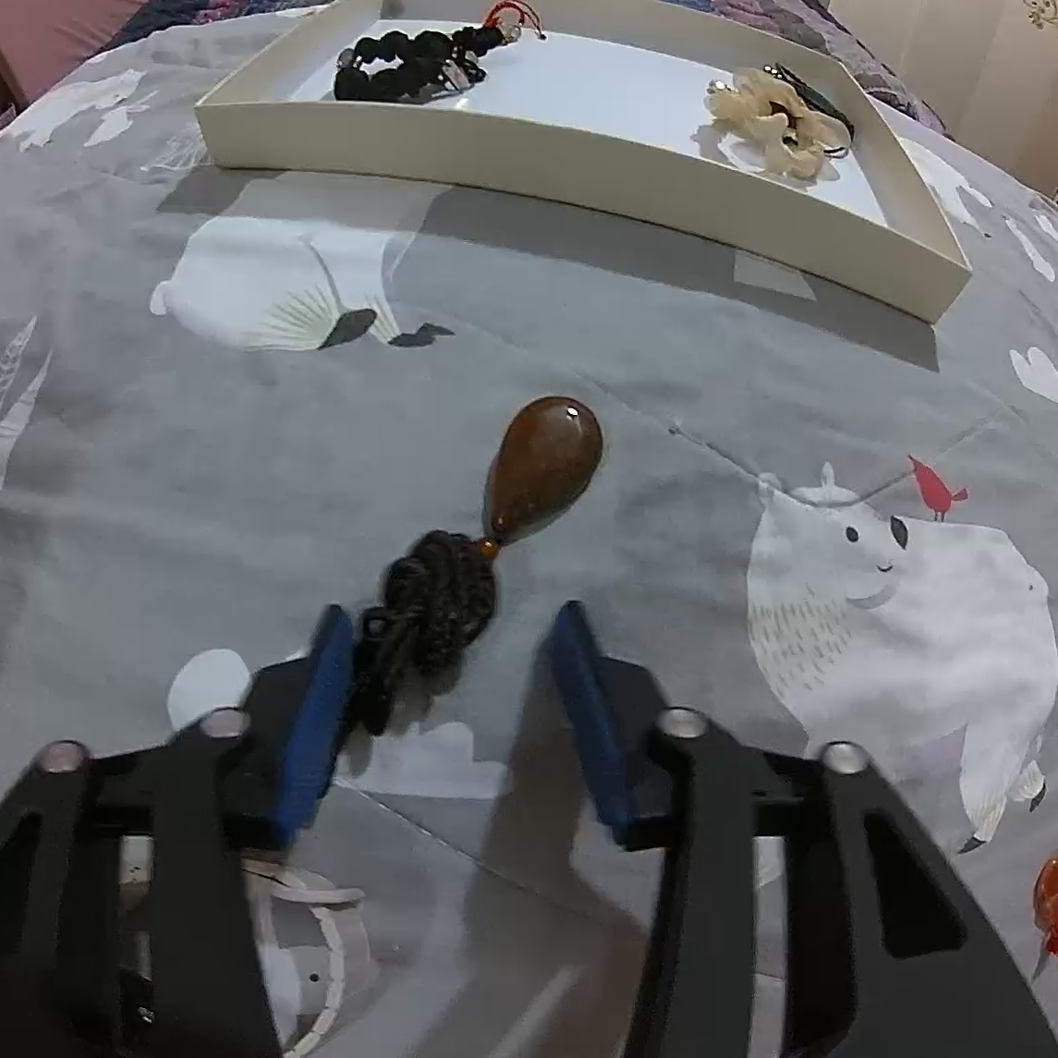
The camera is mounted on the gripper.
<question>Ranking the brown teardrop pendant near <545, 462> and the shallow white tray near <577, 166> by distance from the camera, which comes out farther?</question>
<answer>the shallow white tray</answer>
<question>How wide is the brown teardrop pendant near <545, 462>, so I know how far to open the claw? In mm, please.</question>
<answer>23 millimetres</answer>
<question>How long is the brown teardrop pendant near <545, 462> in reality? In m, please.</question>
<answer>0.042 metres</answer>
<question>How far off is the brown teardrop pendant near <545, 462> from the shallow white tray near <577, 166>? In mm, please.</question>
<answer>117 millimetres</answer>
